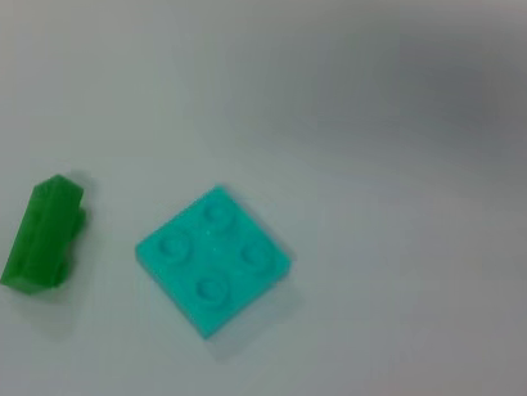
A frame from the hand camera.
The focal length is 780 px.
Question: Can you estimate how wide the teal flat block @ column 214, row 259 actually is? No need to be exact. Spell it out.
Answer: Thirty-four millimetres.

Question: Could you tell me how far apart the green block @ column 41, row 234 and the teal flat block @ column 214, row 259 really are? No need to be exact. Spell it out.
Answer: Forty-eight millimetres.

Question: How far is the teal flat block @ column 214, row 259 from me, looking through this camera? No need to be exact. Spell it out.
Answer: Two hundred sixteen millimetres.

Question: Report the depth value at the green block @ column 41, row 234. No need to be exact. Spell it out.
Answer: Two hundred fourteen millimetres.

